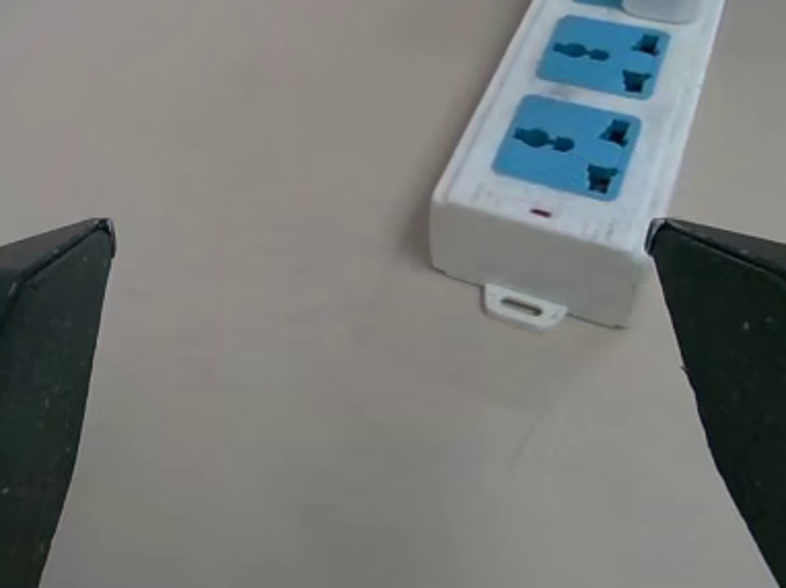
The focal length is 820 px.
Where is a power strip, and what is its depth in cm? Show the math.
Pixel: (564, 163)
Edge pixels: (497, 72), (688, 136)
Size in the image = sqrt((688 - 497)^2 + (136 - 72)^2) = 201 px
Physical size ≈ 5.5 cm
Depth = focal length * physical size / size in the image = 820 * 5.5 / 201 = 22.4 cm
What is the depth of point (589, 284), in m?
0.206
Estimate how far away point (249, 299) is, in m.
0.235
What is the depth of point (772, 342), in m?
0.077
